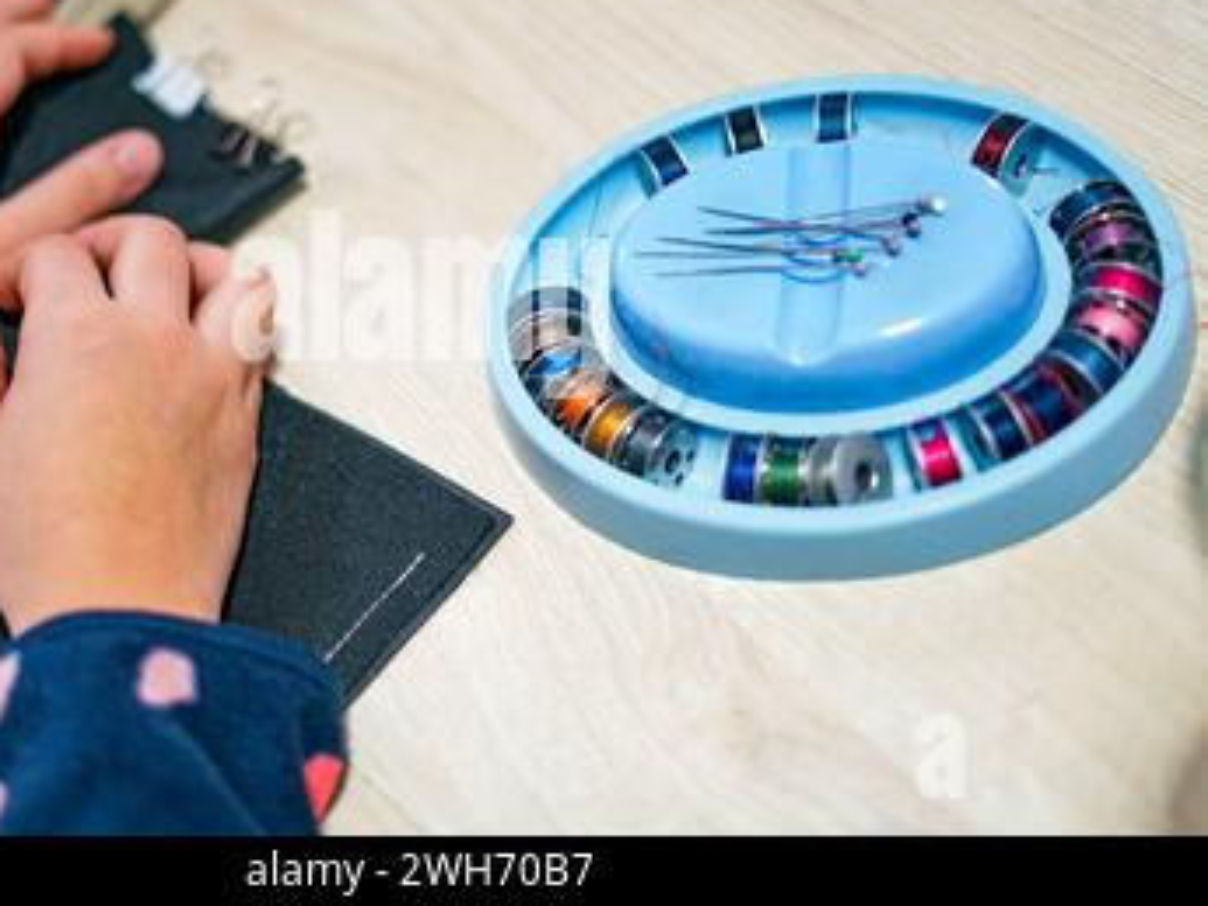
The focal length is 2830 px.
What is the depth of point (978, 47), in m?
0.749
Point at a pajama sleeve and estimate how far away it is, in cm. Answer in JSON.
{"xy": [145, 732], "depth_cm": 62.1}
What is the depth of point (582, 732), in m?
0.656
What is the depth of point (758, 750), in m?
0.645
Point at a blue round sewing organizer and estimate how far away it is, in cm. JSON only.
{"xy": [845, 330], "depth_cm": 66.7}
